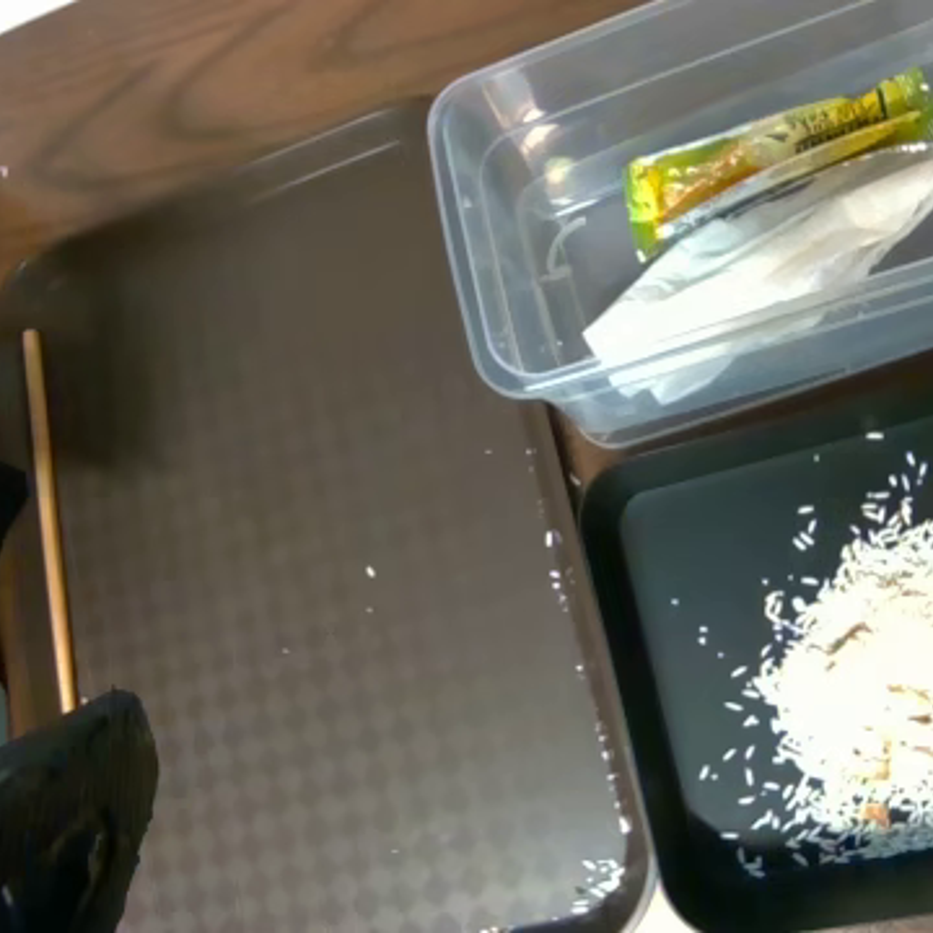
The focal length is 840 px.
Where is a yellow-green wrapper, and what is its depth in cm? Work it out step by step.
Pixel: (677, 177)
Edges: (630, 214), (926, 87)
Size in pixels = √((926 − 630)² + (214 − 87)²) = 322 px
Real size ≈ 13.2 cm
Distance = focal length × real size ÷ size in pixels = 840 × 13.2 ÷ 322 = 34.4 cm
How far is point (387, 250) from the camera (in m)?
0.428
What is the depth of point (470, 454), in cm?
39.9
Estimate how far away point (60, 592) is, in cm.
44.1
